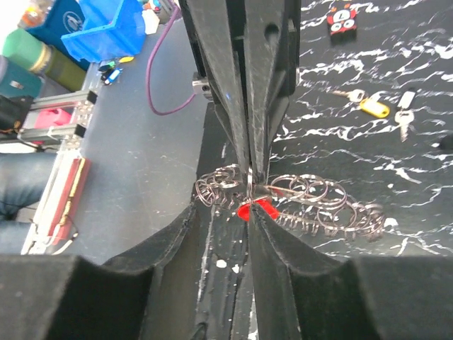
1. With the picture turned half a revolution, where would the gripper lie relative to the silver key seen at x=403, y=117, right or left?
Right.
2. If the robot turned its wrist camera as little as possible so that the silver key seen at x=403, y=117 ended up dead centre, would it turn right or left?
Right.
